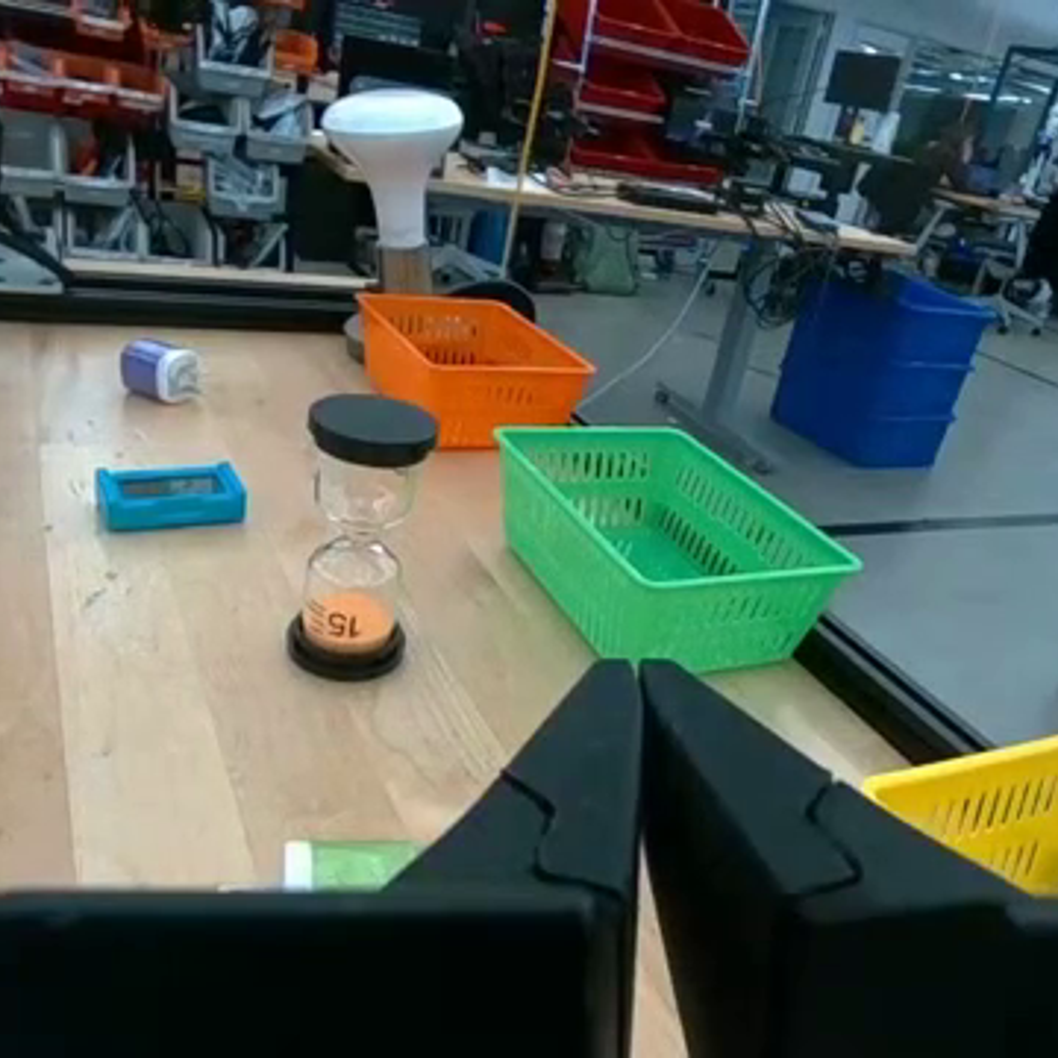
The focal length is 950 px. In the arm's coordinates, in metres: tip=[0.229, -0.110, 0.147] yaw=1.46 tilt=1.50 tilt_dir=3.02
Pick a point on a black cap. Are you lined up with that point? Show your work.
Black cap: pixel (374, 430)
Spot straight below the gripper: below the image
Error right in the image ~ -0.060 m
Error up in the image ~ 0.231 m
Image right, in the arm's axes = (cos(yaw), sin(yaw)) = (cos(1.46), sin(1.46)) = (0.111, 0.994)
Image up, in the arm's axes = (-sin(yaw), cos(yaw)) = (-0.994, 0.111)
Move = error right * image right + error up * image up = -0.060 * (0.111, 0.994) + 0.231 * (-0.994, 0.111) = (-0.236, -0.034) m
Goal = tip + move = (0.229, -0.110) + (-0.236, -0.034) = (-0.007, -0.144) m
Length of the move = sqrt((-0.236)**2 + (-0.034)**2) = 0.238 m
Lined up (within 0.02 m)? 0.238 >= 0.02, so no
